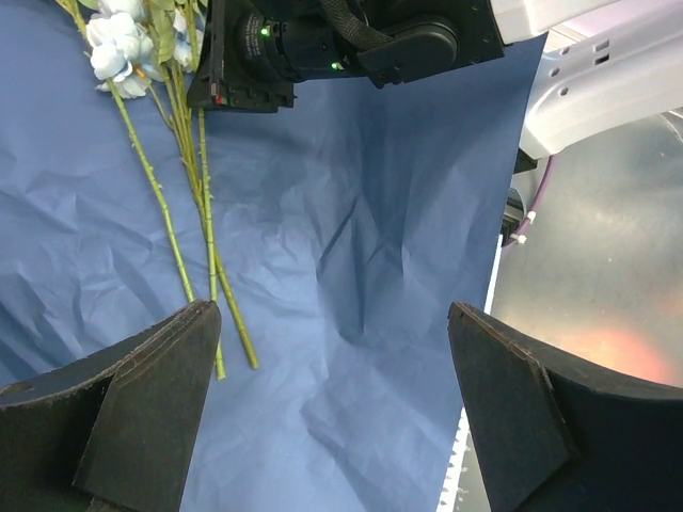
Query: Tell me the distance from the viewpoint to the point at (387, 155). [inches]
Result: I'd estimate 14.8 in.
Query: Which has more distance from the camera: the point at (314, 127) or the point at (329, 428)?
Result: I'd go with the point at (314, 127).
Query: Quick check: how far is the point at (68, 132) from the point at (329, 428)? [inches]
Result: That's roughly 13.8 in.
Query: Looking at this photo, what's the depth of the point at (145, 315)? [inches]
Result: About 14.0 in.
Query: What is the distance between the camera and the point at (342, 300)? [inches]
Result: Looks like 15.4 in.
